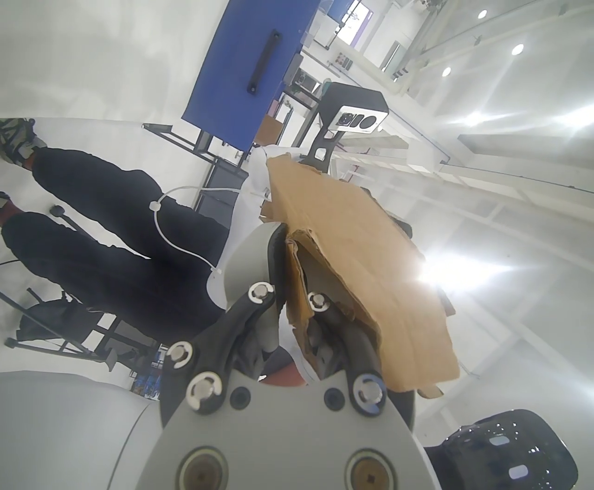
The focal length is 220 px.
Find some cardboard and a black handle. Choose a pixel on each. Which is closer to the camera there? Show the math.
Cardboard: at (399, 320), depth ≈ 8.8 cm
Black handle: at (275, 36), depth ≈ 46.8 cm
Comparison: 8.8 < 46.8
Closer to the camera: cardboard
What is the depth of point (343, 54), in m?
4.834
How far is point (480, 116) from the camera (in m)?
4.204
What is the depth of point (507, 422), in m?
0.354
